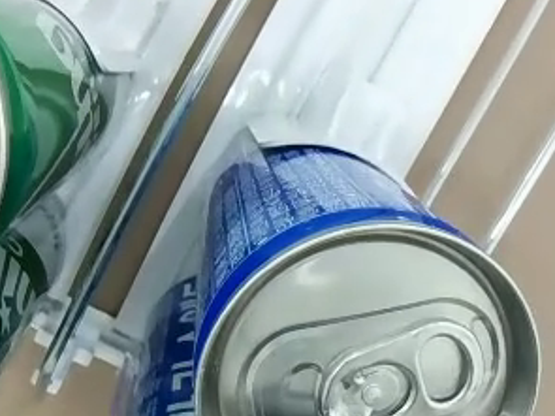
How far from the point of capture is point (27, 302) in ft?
0.55

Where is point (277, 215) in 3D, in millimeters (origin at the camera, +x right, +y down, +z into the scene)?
(0, 1, 100)

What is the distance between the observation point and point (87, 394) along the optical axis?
241 millimetres

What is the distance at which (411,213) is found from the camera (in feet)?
0.31

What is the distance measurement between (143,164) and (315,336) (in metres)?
0.14

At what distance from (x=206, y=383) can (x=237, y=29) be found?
0.15 meters

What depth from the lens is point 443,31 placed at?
0.22 m

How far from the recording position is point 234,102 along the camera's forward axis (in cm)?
21.3

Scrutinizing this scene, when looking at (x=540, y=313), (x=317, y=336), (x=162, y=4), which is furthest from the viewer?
(x=540, y=313)

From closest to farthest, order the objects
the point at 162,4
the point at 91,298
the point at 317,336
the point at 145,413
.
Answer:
the point at 317,336
the point at 145,413
the point at 162,4
the point at 91,298

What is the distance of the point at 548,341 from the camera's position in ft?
0.84

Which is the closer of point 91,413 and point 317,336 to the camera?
point 317,336

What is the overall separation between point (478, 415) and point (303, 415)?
0.03 metres

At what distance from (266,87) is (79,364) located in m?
0.12

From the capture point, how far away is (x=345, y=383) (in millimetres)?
92

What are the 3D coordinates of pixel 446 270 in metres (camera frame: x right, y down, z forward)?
(0.024, 0.008, 0.093)

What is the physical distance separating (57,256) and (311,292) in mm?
136

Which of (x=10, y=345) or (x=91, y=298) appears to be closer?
(x=10, y=345)

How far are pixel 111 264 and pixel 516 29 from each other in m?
0.16

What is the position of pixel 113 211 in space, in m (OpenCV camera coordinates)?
(-0.053, 0.000, 0.218)

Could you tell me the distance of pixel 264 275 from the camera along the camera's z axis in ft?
0.29

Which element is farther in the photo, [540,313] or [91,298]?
[540,313]

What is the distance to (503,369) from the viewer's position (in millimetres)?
97
